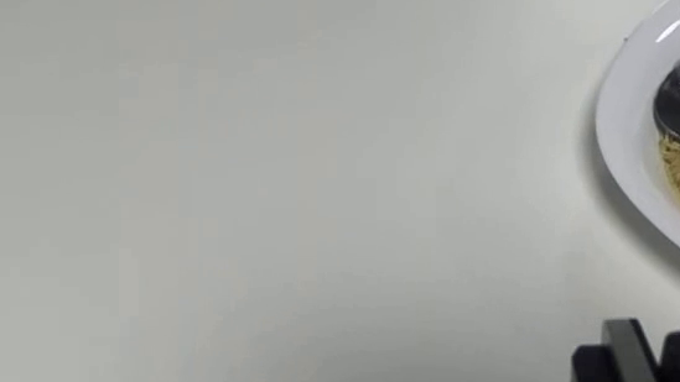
Could you check which is nearer to the camera, point [34, 315] or point [10, 29]?
=> point [34, 315]
please estimate depth for point [580, 157]
=> 39.7 cm
At what distance from the camera does point [617, 80] appear?
=> 38.4 cm
